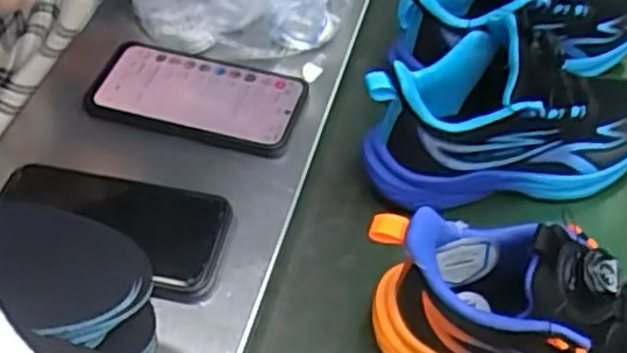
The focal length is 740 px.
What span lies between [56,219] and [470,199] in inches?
11.78

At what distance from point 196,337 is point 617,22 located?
1.468 feet

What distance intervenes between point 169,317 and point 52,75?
1.406 ft

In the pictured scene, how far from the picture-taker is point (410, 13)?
0.576m

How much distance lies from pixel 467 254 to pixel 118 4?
415mm

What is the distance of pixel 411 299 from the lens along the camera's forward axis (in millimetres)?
438

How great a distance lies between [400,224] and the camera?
429mm

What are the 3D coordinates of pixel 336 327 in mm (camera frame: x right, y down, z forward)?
(16, 102, 508)

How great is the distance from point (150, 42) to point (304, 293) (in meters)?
0.266

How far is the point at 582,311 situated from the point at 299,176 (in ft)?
0.773

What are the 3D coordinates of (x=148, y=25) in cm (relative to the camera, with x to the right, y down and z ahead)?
(-14.7, -13.5, 65.8)

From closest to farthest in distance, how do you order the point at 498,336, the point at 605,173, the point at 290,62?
the point at 498,336 < the point at 605,173 < the point at 290,62

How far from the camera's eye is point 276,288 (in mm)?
529

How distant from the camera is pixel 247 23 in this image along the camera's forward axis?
639 millimetres

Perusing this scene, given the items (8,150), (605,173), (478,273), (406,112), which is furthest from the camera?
(8,150)

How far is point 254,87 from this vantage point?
60.1 cm

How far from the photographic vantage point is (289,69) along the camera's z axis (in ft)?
2.039

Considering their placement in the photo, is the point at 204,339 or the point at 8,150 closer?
the point at 204,339

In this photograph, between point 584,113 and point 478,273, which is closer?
point 478,273

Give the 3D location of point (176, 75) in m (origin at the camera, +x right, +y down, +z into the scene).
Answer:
(-0.113, -0.084, 0.610)

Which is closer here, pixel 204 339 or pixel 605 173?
pixel 204 339

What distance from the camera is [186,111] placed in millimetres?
588

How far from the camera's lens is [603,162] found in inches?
22.13
